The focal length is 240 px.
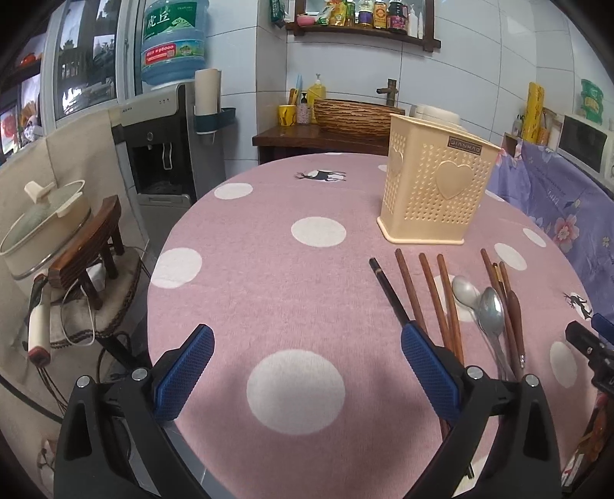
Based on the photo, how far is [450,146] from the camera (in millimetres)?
201

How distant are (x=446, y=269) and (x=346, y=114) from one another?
0.71m

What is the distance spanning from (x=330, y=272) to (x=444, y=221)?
6.67 inches

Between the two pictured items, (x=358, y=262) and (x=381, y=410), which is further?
(x=358, y=262)

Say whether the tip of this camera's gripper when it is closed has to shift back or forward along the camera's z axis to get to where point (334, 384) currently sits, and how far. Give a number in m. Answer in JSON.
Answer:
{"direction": "forward", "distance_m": 0.024}

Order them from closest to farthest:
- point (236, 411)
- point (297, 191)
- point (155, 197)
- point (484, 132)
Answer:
point (236, 411)
point (297, 191)
point (155, 197)
point (484, 132)

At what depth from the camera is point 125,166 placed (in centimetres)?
69.1

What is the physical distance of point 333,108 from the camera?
0.74m

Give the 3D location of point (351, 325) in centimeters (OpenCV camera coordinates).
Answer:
(3.8, 5.9, 19.6)

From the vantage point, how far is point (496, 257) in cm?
27.6

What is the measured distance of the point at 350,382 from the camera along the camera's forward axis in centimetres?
15.6

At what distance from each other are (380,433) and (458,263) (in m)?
0.23

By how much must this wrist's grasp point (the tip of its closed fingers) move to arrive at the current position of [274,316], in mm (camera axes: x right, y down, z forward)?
(-29, 17, 71)

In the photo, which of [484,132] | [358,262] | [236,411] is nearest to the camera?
[236,411]

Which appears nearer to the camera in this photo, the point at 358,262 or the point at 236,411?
the point at 236,411

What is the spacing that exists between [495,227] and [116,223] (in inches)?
29.04

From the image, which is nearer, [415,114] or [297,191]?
[297,191]

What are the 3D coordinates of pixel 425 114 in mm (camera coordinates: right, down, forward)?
(406, -491, 625)

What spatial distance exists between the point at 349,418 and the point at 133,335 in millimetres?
1108

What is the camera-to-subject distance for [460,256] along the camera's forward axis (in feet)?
0.90

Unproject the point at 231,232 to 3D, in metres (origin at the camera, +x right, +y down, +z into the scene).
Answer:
(-0.100, -0.033, 0.298)

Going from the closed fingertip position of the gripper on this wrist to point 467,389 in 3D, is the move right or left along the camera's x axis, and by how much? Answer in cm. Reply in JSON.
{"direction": "right", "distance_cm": 5.5}

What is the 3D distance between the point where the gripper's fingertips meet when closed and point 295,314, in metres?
0.08

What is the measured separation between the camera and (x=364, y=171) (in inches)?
19.64

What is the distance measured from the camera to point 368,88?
0.95 m

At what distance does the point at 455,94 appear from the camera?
33.08 inches

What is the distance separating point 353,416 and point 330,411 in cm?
1.7
